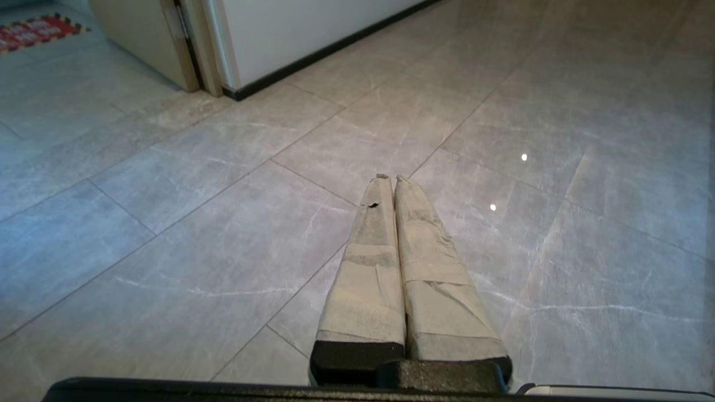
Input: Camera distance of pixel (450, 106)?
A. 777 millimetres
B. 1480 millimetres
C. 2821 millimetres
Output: B
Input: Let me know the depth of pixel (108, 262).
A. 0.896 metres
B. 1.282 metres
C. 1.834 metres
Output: A
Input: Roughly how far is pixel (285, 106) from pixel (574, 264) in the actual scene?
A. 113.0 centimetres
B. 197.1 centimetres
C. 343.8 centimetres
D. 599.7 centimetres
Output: A
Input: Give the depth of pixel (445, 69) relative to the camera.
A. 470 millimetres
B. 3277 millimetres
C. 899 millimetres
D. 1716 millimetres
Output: D
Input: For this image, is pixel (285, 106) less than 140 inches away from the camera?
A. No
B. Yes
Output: B
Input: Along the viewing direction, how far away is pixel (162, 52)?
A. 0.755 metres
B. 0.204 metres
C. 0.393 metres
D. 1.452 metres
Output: D
